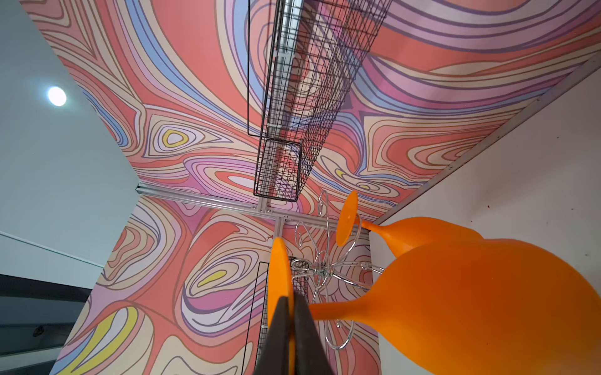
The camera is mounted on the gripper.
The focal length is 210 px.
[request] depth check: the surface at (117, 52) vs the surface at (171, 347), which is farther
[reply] The surface at (171, 347) is further.
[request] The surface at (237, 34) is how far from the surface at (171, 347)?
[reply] Looks like 31.6 in.
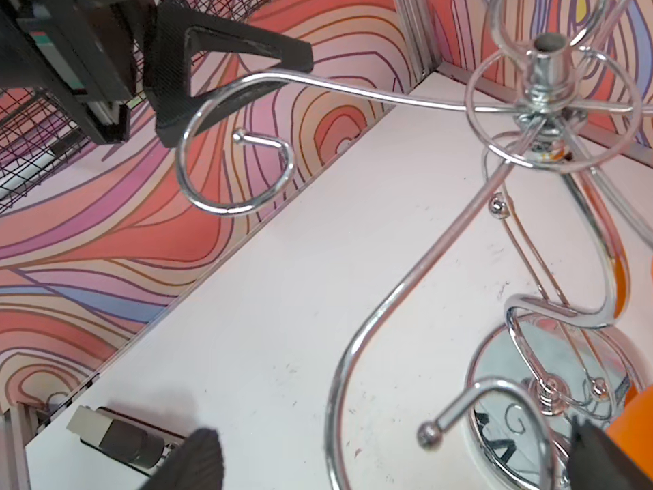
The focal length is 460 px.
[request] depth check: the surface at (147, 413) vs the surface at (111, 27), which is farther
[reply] The surface at (147, 413) is further.
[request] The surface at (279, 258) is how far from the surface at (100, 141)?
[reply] Looks like 15.9 in.
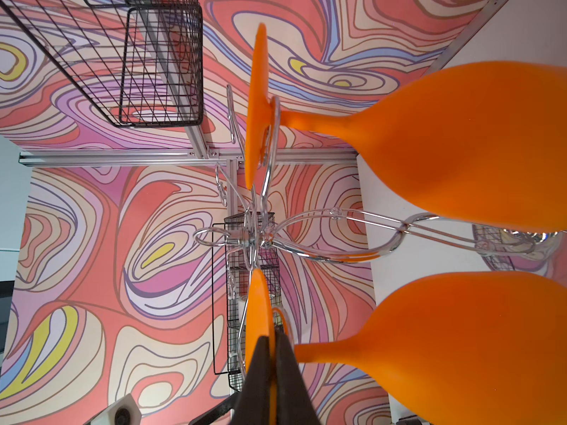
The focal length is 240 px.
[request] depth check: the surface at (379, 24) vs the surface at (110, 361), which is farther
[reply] The surface at (110, 361) is further.
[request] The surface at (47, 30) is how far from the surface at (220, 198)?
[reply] Looks like 17.8 in.
